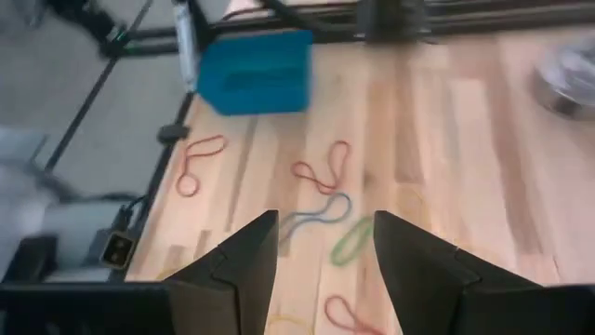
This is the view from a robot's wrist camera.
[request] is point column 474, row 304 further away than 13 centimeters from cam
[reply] No.
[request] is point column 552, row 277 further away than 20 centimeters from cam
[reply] Yes.
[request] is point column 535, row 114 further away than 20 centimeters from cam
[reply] Yes.
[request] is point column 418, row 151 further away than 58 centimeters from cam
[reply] No.
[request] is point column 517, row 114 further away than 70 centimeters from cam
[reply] No.
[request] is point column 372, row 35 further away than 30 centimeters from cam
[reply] Yes.
